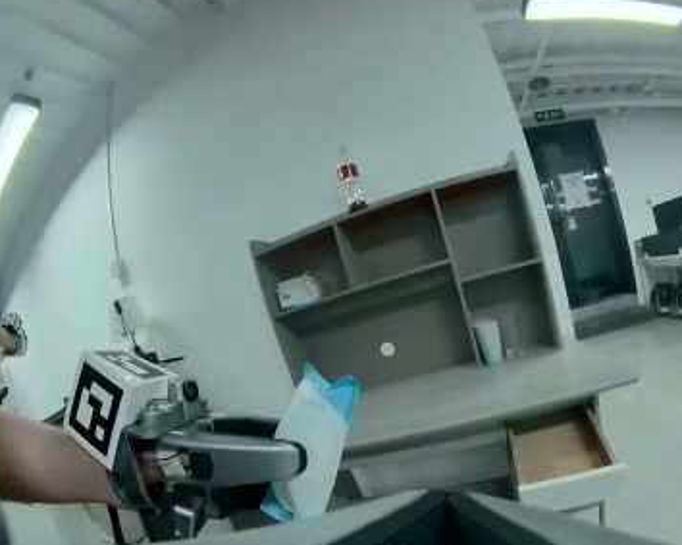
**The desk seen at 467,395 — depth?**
~23.7 inches

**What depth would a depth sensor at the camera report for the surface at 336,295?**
~36.7 inches

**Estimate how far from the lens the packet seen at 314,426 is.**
~7.7 inches

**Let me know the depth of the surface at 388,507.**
~3.2 inches

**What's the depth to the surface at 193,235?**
~52.5 inches

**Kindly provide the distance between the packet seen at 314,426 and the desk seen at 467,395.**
~21.5 inches

